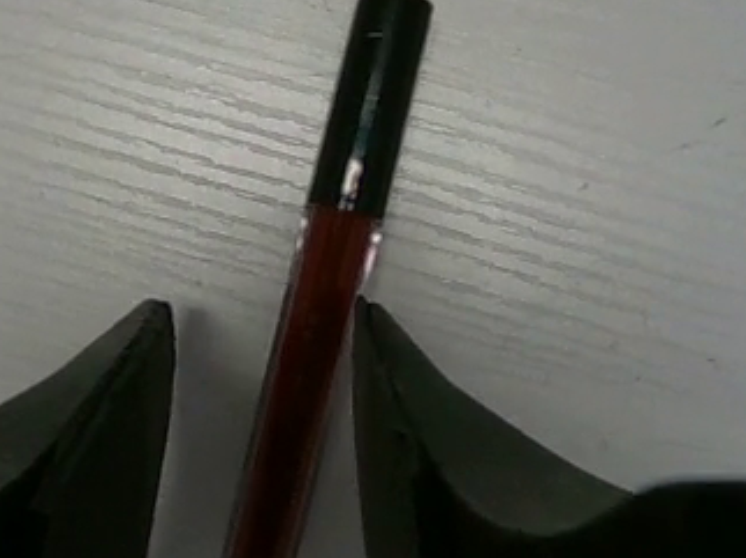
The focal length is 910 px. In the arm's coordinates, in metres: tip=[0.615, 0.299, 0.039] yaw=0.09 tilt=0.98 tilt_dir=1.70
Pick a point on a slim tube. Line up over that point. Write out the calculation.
Slim tube: pixel (337, 244)
Going straight down, the gripper lands at: (266, 324)
Error right in the image ≈ 0.012 m
Error up in the image ≈ 0.014 m
Image right, in the arm's axes = (cos(yaw), sin(yaw)) = (cos(0.09), sin(0.09)) = (0.996, 0.090)
Image up, in the arm's axes = (-sin(yaw), cos(yaw)) = (-0.090, 0.996)
Move = error right · image right + error up · image up = 0.012 · (0.996, 0.090) + 0.014 · (-0.090, 0.996) = (0.011, 0.015) m
New position = tip + move = (0.615, 0.299) + (0.011, 0.015) = (0.626, 0.314) m
Distance to move = √(0.011² + 0.015²) = 0.019 m
Lined up before moving (within 0.02 m)? 0.019 < 0.02, so yes
